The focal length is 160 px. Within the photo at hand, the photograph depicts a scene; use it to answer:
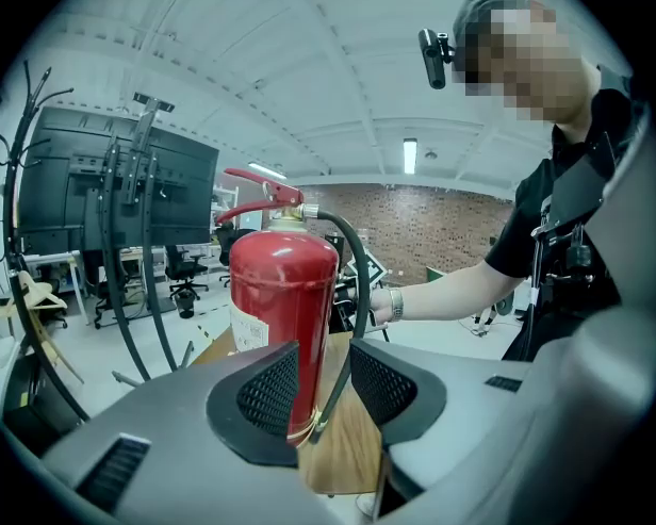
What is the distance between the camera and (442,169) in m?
2.946

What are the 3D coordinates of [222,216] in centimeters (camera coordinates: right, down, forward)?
(-13.6, -5.8, 17.9)

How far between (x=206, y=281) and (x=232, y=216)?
3200mm

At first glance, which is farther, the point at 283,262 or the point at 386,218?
the point at 386,218

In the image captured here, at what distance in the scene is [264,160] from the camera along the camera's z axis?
3647 mm

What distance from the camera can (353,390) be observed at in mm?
377

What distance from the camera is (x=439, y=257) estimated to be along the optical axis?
3.253 m

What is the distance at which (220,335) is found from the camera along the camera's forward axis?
496 millimetres

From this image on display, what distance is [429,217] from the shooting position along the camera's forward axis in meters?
3.261

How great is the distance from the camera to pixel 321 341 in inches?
7.19

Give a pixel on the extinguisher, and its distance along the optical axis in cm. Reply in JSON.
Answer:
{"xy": [280, 298], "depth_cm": 13.7}

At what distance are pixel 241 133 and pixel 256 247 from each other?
3.694 meters

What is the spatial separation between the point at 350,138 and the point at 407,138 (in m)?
1.191

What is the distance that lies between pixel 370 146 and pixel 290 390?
3615 millimetres

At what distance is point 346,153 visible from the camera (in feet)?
10.249

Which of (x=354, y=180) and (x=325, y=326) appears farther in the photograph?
(x=354, y=180)

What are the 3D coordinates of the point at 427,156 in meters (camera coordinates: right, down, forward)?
(1.608, -1.687, 2.048)

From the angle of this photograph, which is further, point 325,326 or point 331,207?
point 331,207
